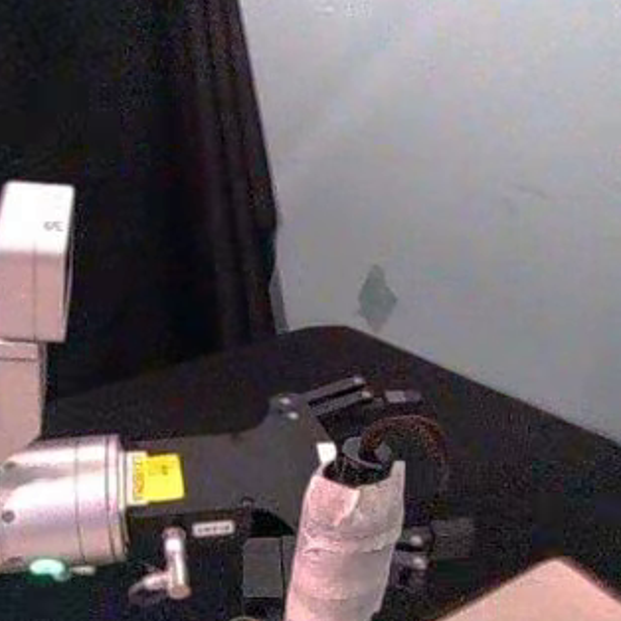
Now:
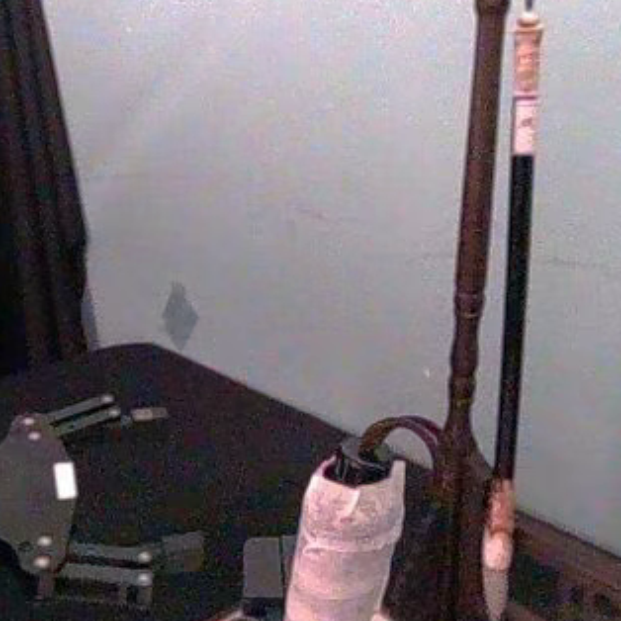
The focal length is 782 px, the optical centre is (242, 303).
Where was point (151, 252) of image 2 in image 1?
[347, 235]
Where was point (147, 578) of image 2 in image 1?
[421, 561]
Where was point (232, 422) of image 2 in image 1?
[441, 408]
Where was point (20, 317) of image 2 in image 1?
[213, 300]
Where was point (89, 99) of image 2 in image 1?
[285, 84]
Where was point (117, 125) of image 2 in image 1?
[315, 109]
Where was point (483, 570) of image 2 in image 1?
out of view
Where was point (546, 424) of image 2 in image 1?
out of view
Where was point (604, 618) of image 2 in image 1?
out of view
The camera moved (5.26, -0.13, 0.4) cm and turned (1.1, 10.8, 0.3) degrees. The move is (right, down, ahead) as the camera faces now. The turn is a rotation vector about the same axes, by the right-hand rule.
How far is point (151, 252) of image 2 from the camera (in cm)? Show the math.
Match in image 1: (347, 235)
Lens distortion: small
Corrected for the turn = (347, 235) rotated by (-1.1, -10.8, -0.3) degrees = (199, 250)
Parallax in x = 199 − 151 = 48 px
Pixels from centre = 199 − 242 = -43 px
Depth = (focal length × move right − pixels from centre × move ahead) ÷ parallax = (782 × 5.26 − (-43) × 0.4) ÷ 48 = (4113.32 − (-17.2)) ÷ 48 = 4130.52 ÷ 48 = 86.1 cm
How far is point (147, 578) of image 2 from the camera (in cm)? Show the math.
Match in image 1: (421, 561)
Lens distortion: small
Corrected for the turn = (421, 561) rotated by (-1.1, -10.8, -0.3) degrees = (273, 571)
Parallax in x = 273 − 147 = 126 px
Pixels from centre = 273 − 242 = 31 px
Depth = (focal length × move right − pixels from centre × move ahead) ÷ parallax = (782 × 5.26 − 31 × 0.4) ÷ 126 = (4113.32 − 12.4) ÷ 126 = 4100.92 ÷ 126 = 32.5 cm
